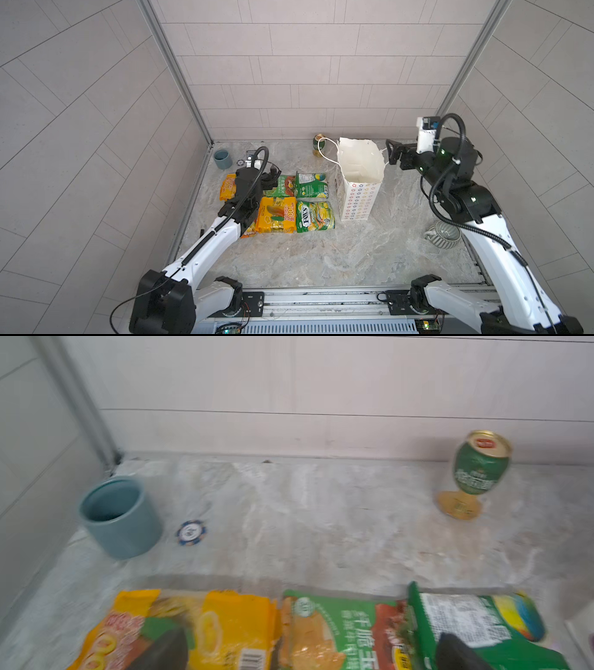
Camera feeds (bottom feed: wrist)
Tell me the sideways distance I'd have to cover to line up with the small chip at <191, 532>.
16.4 cm to the left
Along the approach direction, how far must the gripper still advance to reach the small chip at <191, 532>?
27.3 cm
